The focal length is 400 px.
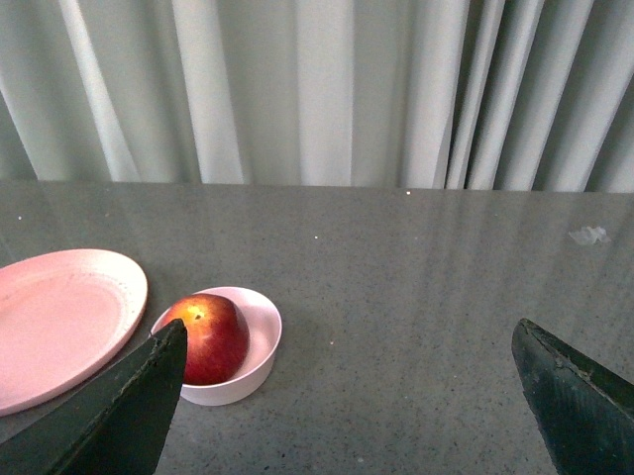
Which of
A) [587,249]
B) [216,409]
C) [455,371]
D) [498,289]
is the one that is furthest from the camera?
[587,249]

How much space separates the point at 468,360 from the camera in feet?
1.27

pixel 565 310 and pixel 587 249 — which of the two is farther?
pixel 587 249

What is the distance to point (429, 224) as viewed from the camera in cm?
61.1

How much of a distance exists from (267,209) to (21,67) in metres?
0.47

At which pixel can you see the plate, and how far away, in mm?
[58,318], 435 mm

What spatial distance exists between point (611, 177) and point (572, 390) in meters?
0.77

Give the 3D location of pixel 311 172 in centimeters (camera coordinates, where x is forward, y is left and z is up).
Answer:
(71.9, 1.1, 12.6)

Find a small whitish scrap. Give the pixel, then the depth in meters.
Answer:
[590,235], 0.582 meters

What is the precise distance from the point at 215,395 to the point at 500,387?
257 millimetres

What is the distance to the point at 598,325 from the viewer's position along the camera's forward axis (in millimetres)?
428

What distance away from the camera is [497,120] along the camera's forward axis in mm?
608

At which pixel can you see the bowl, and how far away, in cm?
[260, 328], 40.2 cm

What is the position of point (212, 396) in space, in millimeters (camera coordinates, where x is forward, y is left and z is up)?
(333, 89, -131)

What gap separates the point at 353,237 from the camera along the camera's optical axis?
57.8 centimetres

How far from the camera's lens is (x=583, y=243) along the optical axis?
0.56 m

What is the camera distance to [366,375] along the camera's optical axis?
374 millimetres

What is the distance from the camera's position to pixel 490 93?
0.60m

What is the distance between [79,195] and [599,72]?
86.3 cm

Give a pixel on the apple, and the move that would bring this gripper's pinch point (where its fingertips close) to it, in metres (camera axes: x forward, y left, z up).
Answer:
[207, 337], offset (0.230, 0.100, -0.058)

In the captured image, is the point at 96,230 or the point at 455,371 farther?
the point at 96,230
